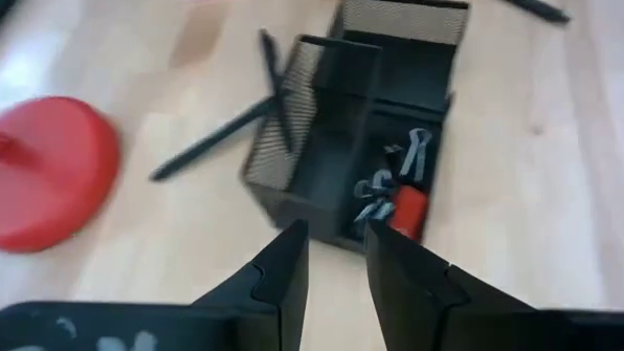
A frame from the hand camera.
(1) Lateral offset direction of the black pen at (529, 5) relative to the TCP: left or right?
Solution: right
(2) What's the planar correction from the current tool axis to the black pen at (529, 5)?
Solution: 0.215 metres to the right and 0.099 metres up
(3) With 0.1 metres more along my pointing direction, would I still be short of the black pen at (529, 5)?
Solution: yes
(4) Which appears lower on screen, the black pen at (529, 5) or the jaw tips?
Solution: the jaw tips
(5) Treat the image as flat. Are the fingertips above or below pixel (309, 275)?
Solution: above
